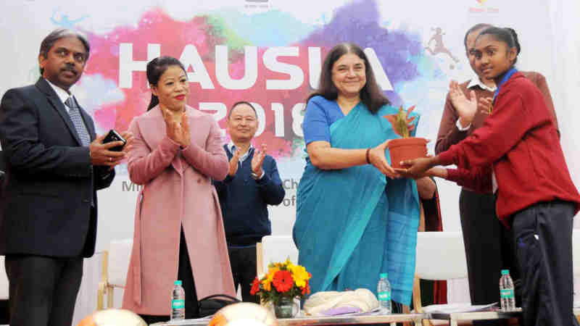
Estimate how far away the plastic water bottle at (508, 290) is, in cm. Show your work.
Endpoints: (506, 269), (508, 310)
True size ≈ 18.3 cm
Size in the image = √((508 − 506)² + (310 − 269)²) = 41 px
Focal length ≈ 610 px
Depth = focal length × true size ÷ size in the image = 610 × 18.3 ÷ 41 = 272.3 cm
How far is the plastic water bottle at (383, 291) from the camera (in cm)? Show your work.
Endpoints: (382, 273), (385, 313)
True size ≈ 17.1 cm
Size in the image = √((385 − 382)² + (313 − 273)²) = 40 px
Depth = focal length × true size ÷ size in the image = 610 × 17.1 ÷ 40 = 260.8 cm
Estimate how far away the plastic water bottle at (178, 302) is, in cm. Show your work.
Endpoints: (178, 280), (178, 320)
True size ≈ 16.3 cm
Size in the image = 320 − 280 = 40 px
Depth = focal length × true size ÷ size in the image = 610 × 16.3 ÷ 40 = 248.6 cm
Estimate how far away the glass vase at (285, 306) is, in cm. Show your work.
Endpoints: (273, 307), (300, 307)
True size ≈ 10.4 cm
Size in the image = 300 − 273 = 27 px
Depth = focal length × true size ÷ size in the image = 610 × 10.4 ÷ 27 = 235.0 cm
